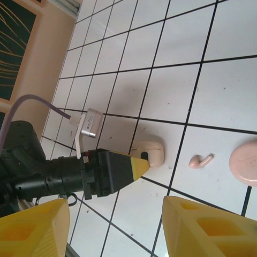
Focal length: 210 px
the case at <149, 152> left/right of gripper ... Right.
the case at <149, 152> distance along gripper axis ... 21.5 cm.
